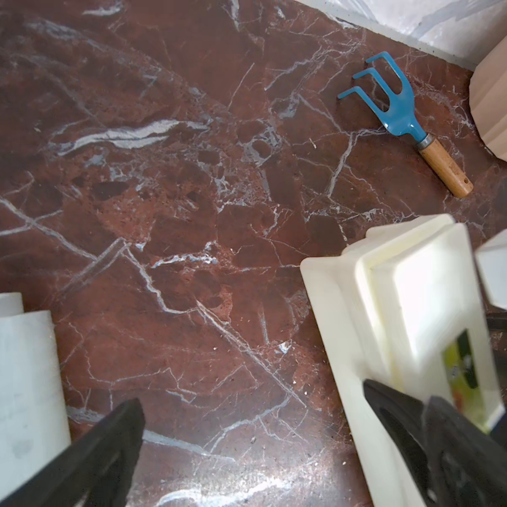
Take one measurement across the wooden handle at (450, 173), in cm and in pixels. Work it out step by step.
Actual span ~ 7.7 cm
Endpoints: (427, 145), (467, 194)
Span in the image = sqrt((467 - 427)**2 + (194 - 145)**2) = 63 px
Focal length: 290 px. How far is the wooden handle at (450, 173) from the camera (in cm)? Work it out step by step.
Depth = focal length * actual span / span in the image = 290 * 7.7 / 63 = 35.4 cm
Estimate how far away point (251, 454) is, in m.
0.253
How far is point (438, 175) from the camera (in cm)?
36.0
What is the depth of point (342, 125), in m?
0.325
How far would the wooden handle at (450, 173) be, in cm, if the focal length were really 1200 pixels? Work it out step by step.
Depth = focal length * actual span / span in the image = 1200 * 7.7 / 63 = 146.7 cm
